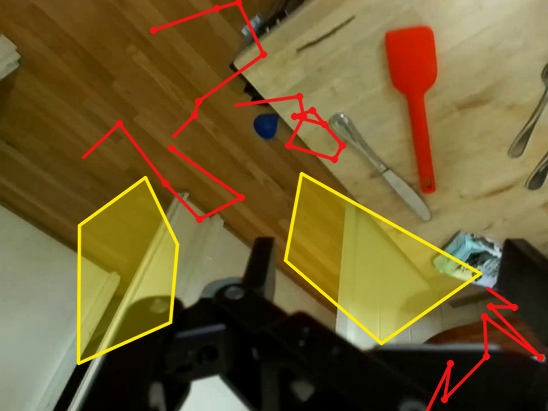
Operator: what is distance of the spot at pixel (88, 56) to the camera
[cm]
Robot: about 164.9 centimetres
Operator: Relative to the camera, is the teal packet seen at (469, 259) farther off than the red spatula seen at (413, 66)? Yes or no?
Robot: yes
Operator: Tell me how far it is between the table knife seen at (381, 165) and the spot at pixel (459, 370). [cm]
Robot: about 54.8 centimetres
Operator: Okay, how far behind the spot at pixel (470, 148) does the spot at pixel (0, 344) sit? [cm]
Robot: about 156.1 centimetres
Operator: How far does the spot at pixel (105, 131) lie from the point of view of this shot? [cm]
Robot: about 188.5 centimetres
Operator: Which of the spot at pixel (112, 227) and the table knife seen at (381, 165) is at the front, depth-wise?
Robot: the table knife seen at (381, 165)
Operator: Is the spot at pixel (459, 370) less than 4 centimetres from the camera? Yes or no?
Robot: no
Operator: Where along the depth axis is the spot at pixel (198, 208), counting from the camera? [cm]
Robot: about 208.5 centimetres
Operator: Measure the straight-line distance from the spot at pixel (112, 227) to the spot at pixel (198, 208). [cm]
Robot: about 58.6 centimetres
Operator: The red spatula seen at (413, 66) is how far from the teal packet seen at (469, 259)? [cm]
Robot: about 34.6 centimetres
